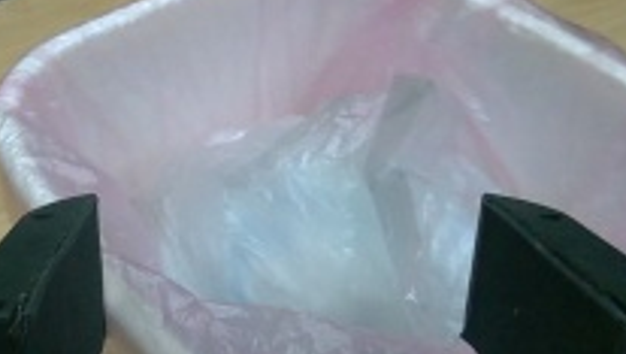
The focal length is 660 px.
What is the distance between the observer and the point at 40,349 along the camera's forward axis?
0.071 meters

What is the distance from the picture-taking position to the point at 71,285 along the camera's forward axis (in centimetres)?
8.5

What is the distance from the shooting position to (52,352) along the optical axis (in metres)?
0.076

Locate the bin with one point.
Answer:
(382, 71)

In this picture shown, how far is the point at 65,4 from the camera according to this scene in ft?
1.466

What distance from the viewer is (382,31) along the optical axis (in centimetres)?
23.7

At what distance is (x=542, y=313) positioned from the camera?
90 millimetres

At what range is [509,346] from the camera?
9.8cm

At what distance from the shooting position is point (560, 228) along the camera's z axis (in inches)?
3.86

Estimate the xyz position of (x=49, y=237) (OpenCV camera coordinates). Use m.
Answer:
(-0.036, 0.008, 0.086)
